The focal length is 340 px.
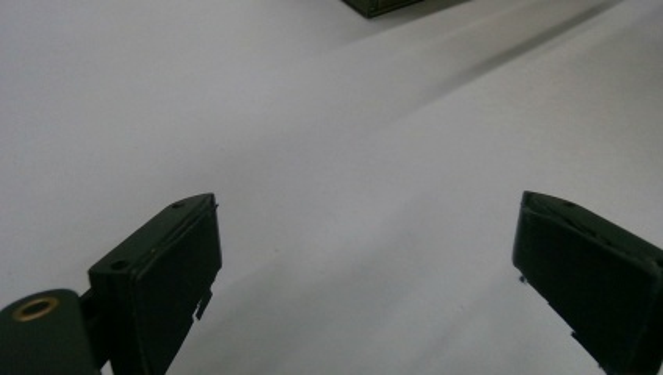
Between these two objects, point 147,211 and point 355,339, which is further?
point 147,211

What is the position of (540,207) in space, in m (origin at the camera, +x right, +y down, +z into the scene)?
(0.046, 0.004, 0.073)

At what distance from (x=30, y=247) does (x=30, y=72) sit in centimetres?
10.8

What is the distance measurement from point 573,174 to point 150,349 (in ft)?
0.620

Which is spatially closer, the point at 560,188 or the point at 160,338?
the point at 160,338

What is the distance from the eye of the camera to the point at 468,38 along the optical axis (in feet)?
0.764

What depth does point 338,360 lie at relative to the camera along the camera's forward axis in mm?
109

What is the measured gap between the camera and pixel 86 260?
120mm

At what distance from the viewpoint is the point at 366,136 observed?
168mm

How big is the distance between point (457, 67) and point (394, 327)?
6.51 inches

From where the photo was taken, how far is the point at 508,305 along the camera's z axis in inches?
4.90

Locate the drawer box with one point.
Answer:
(383,8)

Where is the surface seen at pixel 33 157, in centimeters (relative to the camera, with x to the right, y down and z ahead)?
(-12.7, -1.3, 14.4)

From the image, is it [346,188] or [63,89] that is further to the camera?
[63,89]

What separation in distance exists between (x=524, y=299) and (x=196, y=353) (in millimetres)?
118

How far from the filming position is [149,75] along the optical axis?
0.593ft

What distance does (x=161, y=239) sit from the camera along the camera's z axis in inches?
2.69

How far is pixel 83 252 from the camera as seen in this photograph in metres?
0.122
